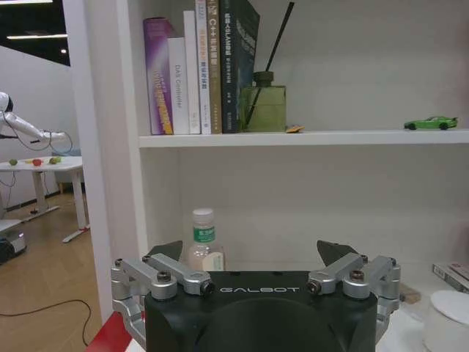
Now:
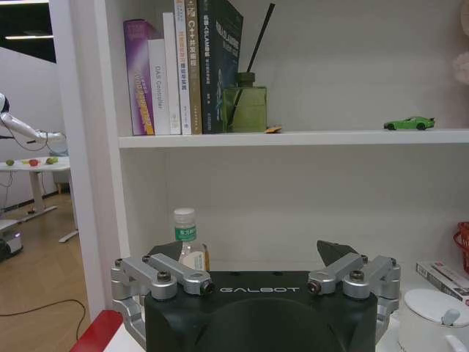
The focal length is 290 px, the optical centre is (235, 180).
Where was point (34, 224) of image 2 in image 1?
[37, 223]
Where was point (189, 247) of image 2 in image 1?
[207, 248]
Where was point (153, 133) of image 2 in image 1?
[172, 133]
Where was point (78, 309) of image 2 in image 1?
[84, 309]
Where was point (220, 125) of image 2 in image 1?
[239, 125]
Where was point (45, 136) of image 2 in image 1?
[48, 135]
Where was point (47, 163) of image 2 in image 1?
[50, 162]
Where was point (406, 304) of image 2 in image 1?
[432, 306]
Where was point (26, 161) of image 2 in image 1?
[30, 161]
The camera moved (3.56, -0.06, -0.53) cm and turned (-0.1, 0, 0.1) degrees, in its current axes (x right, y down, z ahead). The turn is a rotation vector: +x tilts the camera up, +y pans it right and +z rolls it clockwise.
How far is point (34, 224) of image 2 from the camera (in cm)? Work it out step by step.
In image 1: (37, 223)
Lens distortion: small
Corrected for the turn = (37, 223) rotated by (0.1, 0, -0.1) degrees = (37, 223)
Disparity in x = 37 − 34 = 3 px, too small to triangulate
Estimated depth ≈ 335.5 cm
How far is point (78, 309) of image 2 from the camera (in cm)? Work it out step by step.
In image 1: (84, 309)
Lens distortion: small
Corrected for the turn = (84, 309) rotated by (0.1, 0, -0.1) degrees = (84, 309)
Disparity in x = 84 − 78 = 6 px, too small to triangulate
Estimated depth ≈ 179.1 cm
